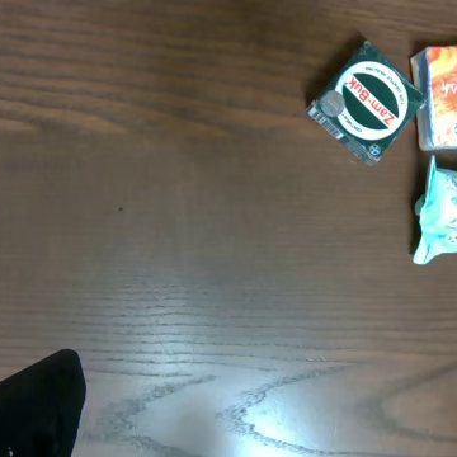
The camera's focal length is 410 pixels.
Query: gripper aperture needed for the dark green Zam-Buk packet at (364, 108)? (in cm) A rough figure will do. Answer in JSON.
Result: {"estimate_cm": 6}
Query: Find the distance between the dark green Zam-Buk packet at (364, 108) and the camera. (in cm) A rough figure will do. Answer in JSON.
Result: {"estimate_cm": 30}
